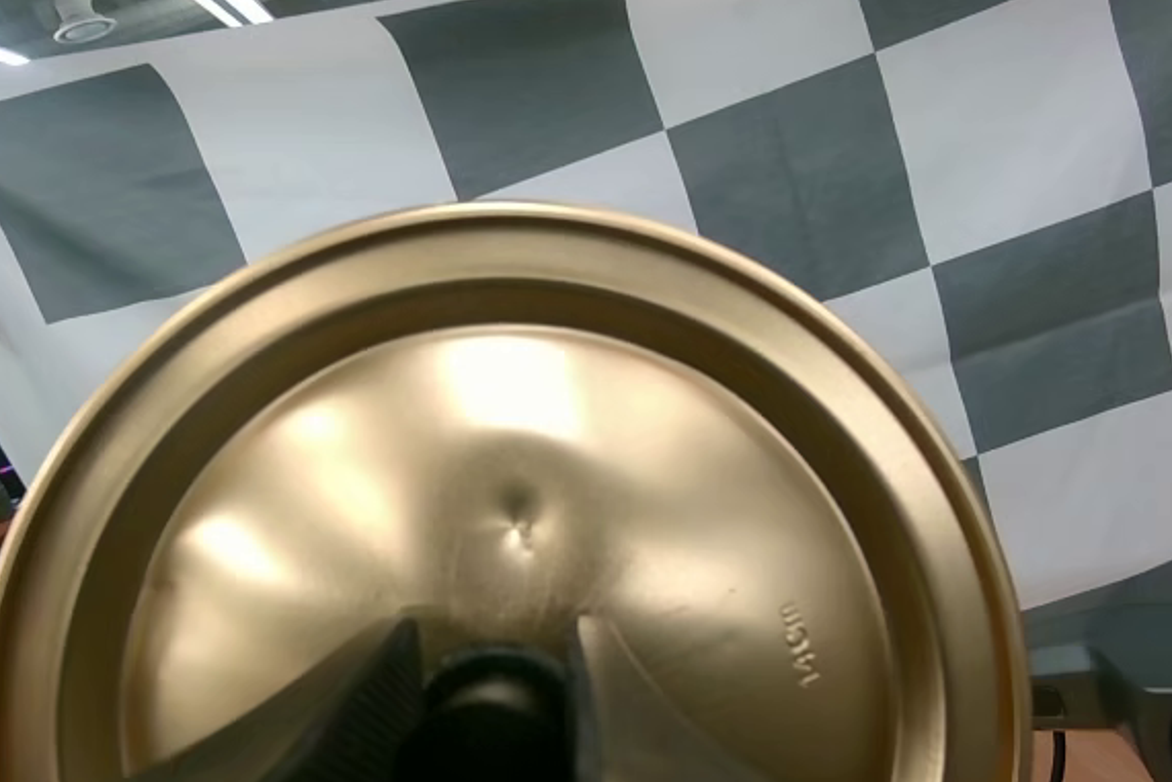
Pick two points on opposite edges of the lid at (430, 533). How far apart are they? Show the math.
True span ~ 17.7 cm
Edge pixels: (34, 488), (1013, 600)
Span in the image = sqrt((1013 - 34)**2 + (600 - 488)**2) = 985 px
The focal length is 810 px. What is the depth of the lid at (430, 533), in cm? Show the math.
Depth = focal length * true span / span in the image = 810 * 17.7 / 985 = 14.6 cm
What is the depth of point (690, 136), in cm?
57.4
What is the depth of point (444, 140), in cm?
57.2
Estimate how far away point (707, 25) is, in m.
0.554
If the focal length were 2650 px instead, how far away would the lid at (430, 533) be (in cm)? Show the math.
Depth = focal length * true span / span in the image = 2650 * 17.7 / 985 = 47.6 cm
